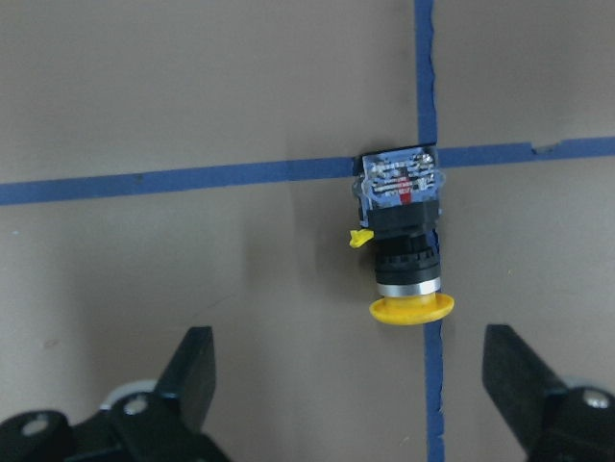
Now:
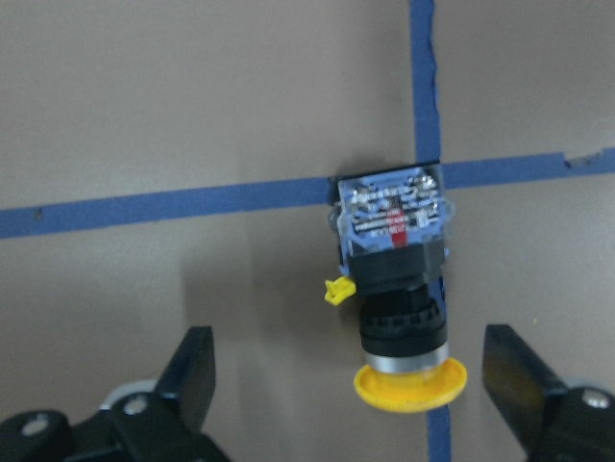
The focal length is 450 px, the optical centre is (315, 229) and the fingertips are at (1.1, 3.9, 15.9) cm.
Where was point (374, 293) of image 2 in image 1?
[387, 238]
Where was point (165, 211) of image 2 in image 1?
[232, 179]
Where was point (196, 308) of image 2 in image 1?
[251, 253]
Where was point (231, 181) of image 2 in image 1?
[280, 158]
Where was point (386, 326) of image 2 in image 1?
[395, 262]
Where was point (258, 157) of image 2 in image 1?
[301, 140]
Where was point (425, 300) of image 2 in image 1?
[423, 246]
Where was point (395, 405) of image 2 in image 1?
[400, 319]
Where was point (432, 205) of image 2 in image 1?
[430, 175]
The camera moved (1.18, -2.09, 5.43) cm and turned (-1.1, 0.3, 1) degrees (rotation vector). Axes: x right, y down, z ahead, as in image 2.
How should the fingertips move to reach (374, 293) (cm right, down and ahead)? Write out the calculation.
In image 1: (387, 238)
Lens distortion: small
With the camera's turn undone = (387, 238) rotated by (1.1, -0.3, -1) degrees = (385, 228)
Disparity in y = 228 − 293 = -65 px
Pixels from centre = 228 − 229 = -1 px
Depth = (focal length × move down − pixels from centre × move ahead) ÷ disparity = (450 × (-2.09) − (-1) × 5.43) ÷ (-65) = (-940.5 − (-5.43)) ÷ (-65) = -935.07 ÷ (-65) = 14.4 cm
Right of the camera = (x − centre x) × depth ÷ focal length = (374 − 315) × 14.4 ÷ 450 = 1.9 cm
Down from the camera = (y − centre y) × depth ÷ focal length = (293 − 229) × 14.4 ÷ 450 = 2.0 cm
From the fingertips = (right, down, depth) − fingertips = (1.9, 2.0, 14.4) − (1.1, 3.9, 15.9) = (0.8, -1.9, -1.5) cm
Would the fingertips close on that exact spot? no
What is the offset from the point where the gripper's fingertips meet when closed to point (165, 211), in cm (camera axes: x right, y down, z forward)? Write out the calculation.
In image 1: (232, 179)
Lens distortion: small
With the camera's turn undone = (232, 179) rotated by (1.1, -0.3, -1) degrees = (228, 172)
Disparity in x = 228 − 165 = 63 px
Pixels from centre = 228 − 315 = -87 px
Depth = (focal length × move right − pixels from centre × move ahead) ÷ disparity = (450 × 1.18 − (-87) × 5.43) ÷ 63 = (531 − (-472.41)) ÷ 63 = 1003.41 ÷ 63 = 15.9 cm
Right of the camera = (x − centre x) × depth ÷ focal length = (165 − 315) × 15.9 ÷ 450 = -5.3 cm
Down from the camera = (y − centre y) × depth ÷ focal length = (211 − 229) × 15.9 ÷ 450 = -0.6 cm
From the fingertips = (right, down, depth) − fingertips = (-5.3, -0.6, 15.9) − (1.1, 3.9, 15.9) = (-6.4, -4.5, 0.0) cm
Would the fingertips close on that exact spot? no
